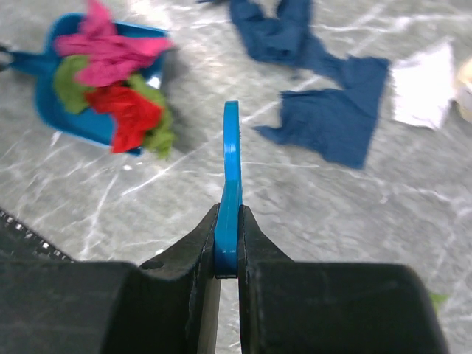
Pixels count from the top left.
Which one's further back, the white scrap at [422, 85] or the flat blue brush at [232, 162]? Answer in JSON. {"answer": "white scrap"}
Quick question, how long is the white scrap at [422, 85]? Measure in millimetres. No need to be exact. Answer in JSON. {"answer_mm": 78}
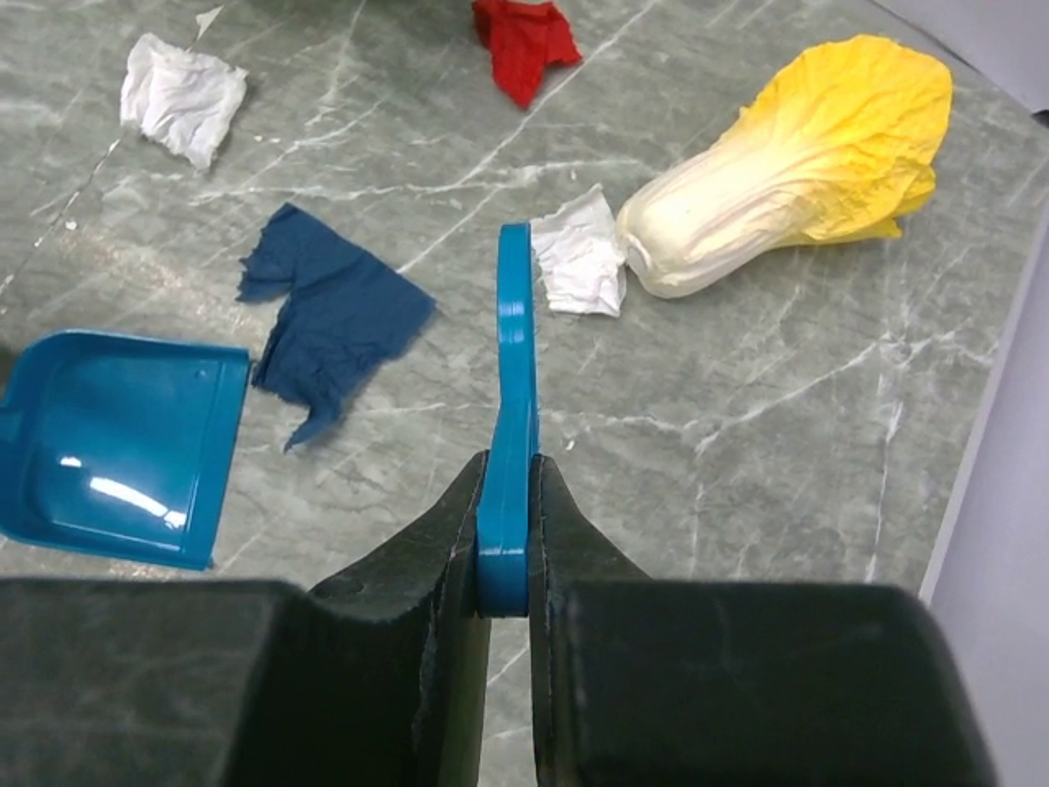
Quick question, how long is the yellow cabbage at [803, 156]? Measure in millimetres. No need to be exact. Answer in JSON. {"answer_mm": 199}
